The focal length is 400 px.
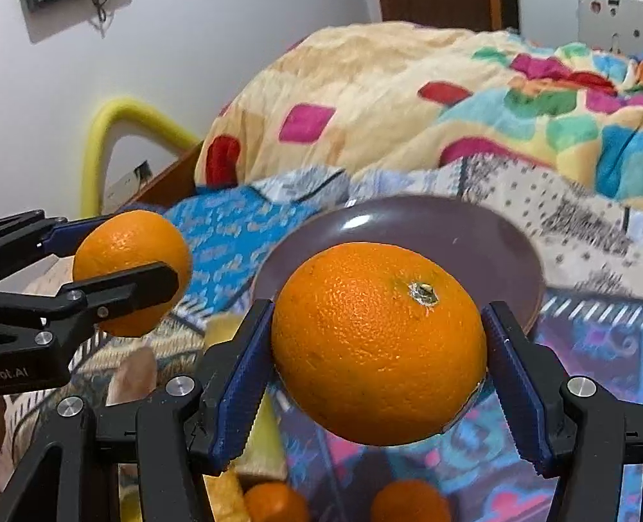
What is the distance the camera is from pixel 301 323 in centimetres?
9.9

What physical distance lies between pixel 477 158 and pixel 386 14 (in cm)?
254.5

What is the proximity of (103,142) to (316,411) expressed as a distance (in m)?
1.323

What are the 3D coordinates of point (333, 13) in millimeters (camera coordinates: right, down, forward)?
(34, -1498, 2086)

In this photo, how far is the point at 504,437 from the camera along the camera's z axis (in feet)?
0.569

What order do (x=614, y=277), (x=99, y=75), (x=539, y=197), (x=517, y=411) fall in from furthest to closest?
(x=99, y=75), (x=539, y=197), (x=614, y=277), (x=517, y=411)

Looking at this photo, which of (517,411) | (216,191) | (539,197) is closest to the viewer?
(517,411)

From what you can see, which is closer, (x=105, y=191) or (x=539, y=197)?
(x=539, y=197)

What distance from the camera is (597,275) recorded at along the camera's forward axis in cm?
22.2

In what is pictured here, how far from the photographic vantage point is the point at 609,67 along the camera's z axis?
0.663 m

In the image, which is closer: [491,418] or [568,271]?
[491,418]

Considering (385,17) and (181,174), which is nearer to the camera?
(181,174)

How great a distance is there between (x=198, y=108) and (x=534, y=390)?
1638 millimetres

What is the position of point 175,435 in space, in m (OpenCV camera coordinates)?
(-0.028, 0.033, 0.067)

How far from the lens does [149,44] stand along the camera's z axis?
3.922 feet

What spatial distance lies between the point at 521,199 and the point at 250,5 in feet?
5.579

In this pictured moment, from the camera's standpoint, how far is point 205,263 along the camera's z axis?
1.150 ft

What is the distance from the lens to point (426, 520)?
131 mm

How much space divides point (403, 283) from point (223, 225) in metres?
0.316

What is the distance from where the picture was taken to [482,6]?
195.5cm

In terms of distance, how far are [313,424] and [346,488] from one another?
0.143ft

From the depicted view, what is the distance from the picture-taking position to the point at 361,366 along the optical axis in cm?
8.8

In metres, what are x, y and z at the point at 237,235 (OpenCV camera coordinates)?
(-0.080, -0.023, 0.372)
